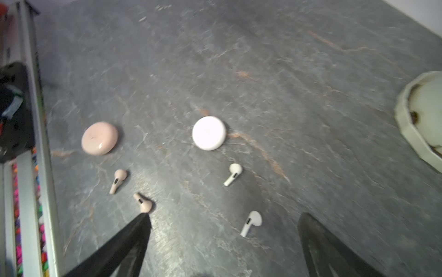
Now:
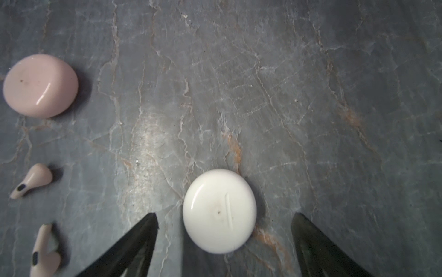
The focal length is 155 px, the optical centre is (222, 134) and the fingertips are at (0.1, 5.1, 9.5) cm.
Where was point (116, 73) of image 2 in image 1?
[131, 115]
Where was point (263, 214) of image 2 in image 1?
[229, 127]
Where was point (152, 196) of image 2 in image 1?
[179, 151]
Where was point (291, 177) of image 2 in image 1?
[232, 108]
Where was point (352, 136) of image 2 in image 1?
[247, 80]
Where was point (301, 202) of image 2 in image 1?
[241, 114]
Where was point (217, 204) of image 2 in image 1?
[205, 127]
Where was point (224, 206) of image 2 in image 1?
[208, 129]
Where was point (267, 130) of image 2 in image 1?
[213, 97]
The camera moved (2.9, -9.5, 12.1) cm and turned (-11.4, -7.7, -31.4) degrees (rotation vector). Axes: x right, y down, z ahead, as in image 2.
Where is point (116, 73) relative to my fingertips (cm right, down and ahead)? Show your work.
In image 1: (131, 115)
Lens distortion: small
Corrected for the turn = (131, 115) rotated by (11.4, 7.7, 31.4) degrees = (182, 45)
Shift in x = 182 - 116 = 66 px
Pixels from centre = 182 - 222 = -40 px
Depth = (focal length * move right - pixels from centre * move ahead) / shift = (155 * 2.9 - (-40) * 12.1) / 66 = (449.5 - (-484)) / 66 = 933.5 / 66 = 14.1 cm
Right of the camera: about -9.6 cm
Down from the camera: about -5.2 cm
Offset = (right, down, depth) - fingertips = (-9.6, -5.2, 14.1) - (0.1, 5.1, 9.5) = (-9.7, -10.3, 4.6) cm
Between the fingers? no
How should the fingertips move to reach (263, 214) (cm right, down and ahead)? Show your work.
In image 1: (229, 127)
Lens distortion: small
Corrected for the turn = (229, 127) rotated by (11.4, 7.7, 31.4) degrees = (261, 107)
Shift in y = 107 - 214 = -107 px
Pixels from centre = 107 - 134 = -27 px
Depth = (focal length * move down - pixels from centre * move ahead) / shift = (155 * (-9.5) - (-27) * 12.1) / (-107) = (-1472.5 - (-326.7)) / (-107) = -1145.8 / (-107) = 10.7 cm
Right of the camera: about 2.8 cm
Down from the camera: about 5.1 cm
Offset = (right, down, depth) - fingertips = (2.8, 5.1, 10.7) - (0.1, 5.1, 9.5) = (2.7, 0.0, 1.2) cm
Between the fingers? maybe
